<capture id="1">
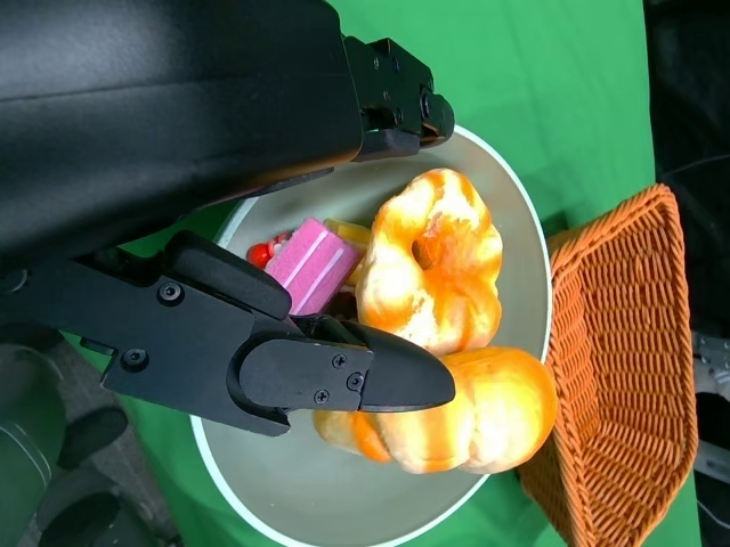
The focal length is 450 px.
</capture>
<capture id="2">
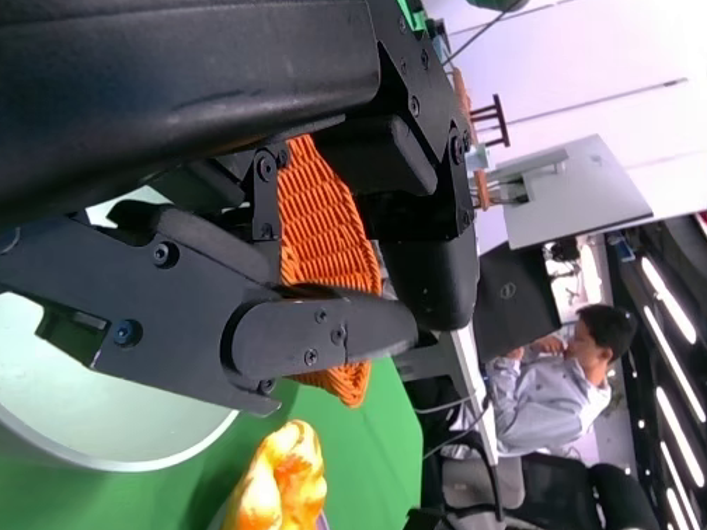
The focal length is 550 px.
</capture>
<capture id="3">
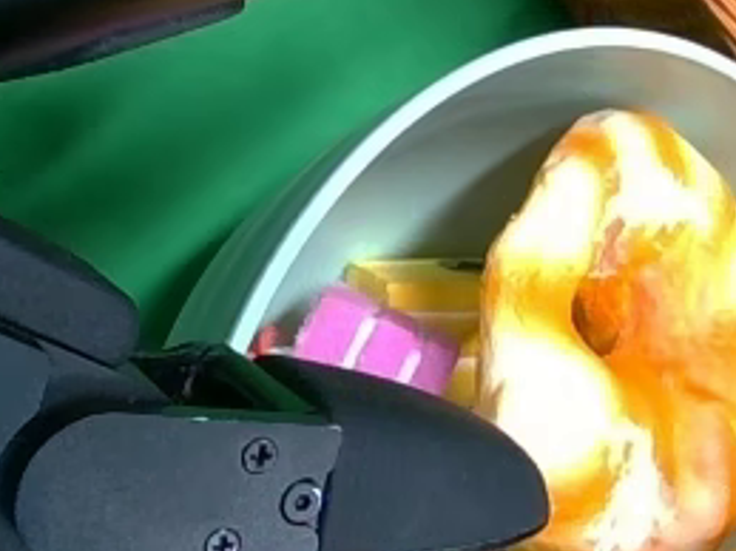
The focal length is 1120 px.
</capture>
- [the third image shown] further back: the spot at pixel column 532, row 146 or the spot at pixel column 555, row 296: The spot at pixel column 532, row 146.
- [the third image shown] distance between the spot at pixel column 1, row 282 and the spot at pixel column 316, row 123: 18.5 centimeters.
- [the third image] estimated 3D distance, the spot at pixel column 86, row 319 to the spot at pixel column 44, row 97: 14.9 centimeters.
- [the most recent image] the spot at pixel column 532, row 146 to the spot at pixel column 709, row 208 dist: 4.5 centimeters.
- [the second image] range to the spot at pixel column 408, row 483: 77.7 centimeters.
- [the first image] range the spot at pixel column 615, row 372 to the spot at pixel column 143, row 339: 45.2 centimeters.
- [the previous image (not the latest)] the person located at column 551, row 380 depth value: 195.9 centimeters.
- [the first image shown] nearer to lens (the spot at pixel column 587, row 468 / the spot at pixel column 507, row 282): The spot at pixel column 507, row 282.
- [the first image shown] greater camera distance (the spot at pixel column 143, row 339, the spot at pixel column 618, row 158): The spot at pixel column 618, row 158.
